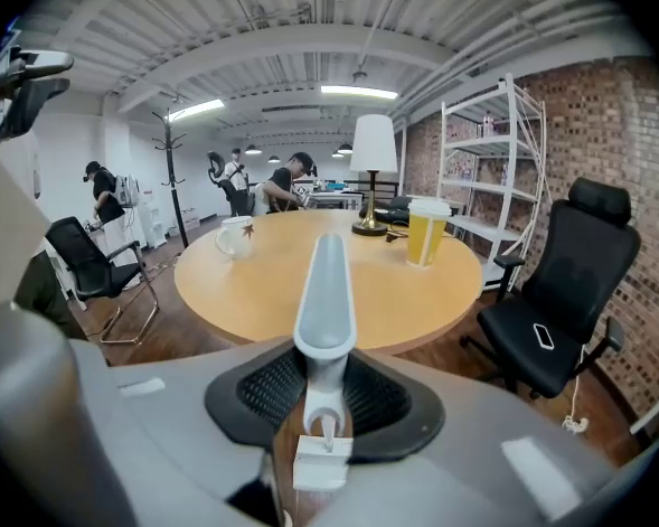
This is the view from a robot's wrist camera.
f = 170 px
- Tell me the distance from the camera to the surface at (x=200, y=213). (in m) Digits only.
= 3.93
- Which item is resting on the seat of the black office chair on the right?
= A white phone-like object
- Which is at a greater distance from the camera, the surface at (x=270, y=102) or the surface at (x=373, y=214)?
= surface at (x=270, y=102)
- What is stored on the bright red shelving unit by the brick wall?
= The shelving unit by the brick wall is white, not red, and it holds a few small items.
- From the camera, how far is the spot near (x=225, y=242)? (in m) Digits only.
= 0.32
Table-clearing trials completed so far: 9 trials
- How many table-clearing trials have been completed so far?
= 9 trials
- Work out how far the surface at (x=196, y=177) is from the camera's viewpoint. (in m) Digits only.
= 3.51
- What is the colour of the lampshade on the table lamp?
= The lampshade is white.
